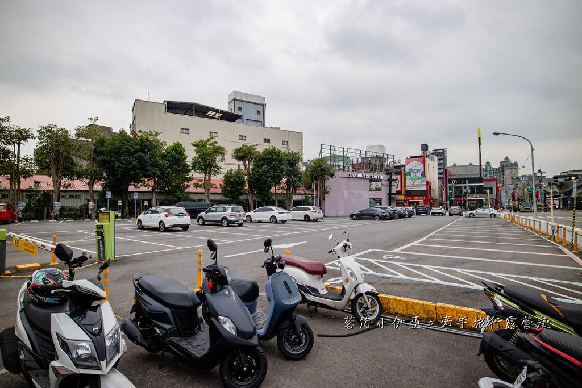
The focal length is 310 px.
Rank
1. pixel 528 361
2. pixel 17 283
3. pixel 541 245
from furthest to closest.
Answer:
pixel 541 245
pixel 17 283
pixel 528 361

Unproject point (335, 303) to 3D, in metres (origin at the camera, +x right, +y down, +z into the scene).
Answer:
(0.68, 1.70, 4.72)

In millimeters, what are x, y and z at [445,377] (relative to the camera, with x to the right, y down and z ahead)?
(1652, 1959, 3256)

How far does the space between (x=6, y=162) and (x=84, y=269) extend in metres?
25.9

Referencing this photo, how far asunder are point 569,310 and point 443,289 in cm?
346

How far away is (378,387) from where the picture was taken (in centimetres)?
304

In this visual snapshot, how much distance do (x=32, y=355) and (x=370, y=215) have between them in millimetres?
33039

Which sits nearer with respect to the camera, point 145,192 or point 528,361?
point 528,361

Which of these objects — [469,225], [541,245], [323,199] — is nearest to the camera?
[541,245]

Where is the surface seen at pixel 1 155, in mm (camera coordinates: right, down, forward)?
(-23841, -3182, 25125)

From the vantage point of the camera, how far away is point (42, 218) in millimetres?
29250

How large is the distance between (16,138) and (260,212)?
21289 millimetres

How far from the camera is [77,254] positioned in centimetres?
1018

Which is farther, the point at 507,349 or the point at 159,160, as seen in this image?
the point at 159,160

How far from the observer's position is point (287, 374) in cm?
327

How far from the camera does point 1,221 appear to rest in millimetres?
22500

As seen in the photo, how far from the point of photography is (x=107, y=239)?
28.8 feet

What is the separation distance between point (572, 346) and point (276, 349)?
291 cm

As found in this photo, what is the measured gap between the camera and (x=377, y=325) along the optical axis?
4.57m

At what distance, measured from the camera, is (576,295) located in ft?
20.3

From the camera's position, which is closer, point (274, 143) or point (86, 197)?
point (86, 197)

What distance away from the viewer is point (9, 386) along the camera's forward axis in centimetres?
304

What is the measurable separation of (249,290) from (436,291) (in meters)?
4.10
